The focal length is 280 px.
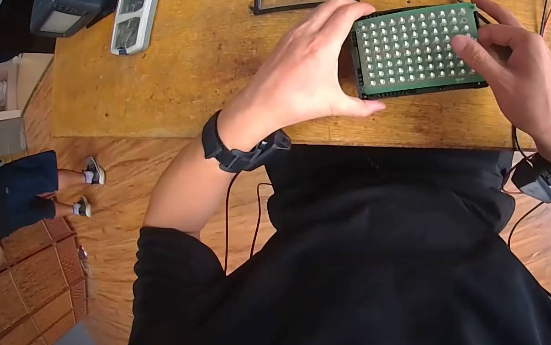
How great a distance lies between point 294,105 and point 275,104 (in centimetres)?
1.8

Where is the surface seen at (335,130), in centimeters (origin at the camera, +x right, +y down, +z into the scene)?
(7.4, -5.1, 33.7)

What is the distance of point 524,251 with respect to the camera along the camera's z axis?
0.89 metres

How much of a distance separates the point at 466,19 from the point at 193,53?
1.215ft

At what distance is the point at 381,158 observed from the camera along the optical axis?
46.3 cm

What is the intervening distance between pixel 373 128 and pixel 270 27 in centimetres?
19.0

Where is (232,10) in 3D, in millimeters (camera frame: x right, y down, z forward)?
(-75, -226, 352)

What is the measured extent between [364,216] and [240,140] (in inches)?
7.25

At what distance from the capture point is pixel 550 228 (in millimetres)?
873

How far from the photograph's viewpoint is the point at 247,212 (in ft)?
4.61

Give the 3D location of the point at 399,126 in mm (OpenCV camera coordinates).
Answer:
(146, -54, 306)

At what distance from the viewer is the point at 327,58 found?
227 millimetres

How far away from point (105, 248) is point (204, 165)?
3042 mm

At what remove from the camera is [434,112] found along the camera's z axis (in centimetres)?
28.4

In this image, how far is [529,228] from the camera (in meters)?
0.86

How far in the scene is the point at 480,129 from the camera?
26.6 centimetres

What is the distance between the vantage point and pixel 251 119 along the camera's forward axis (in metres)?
0.26
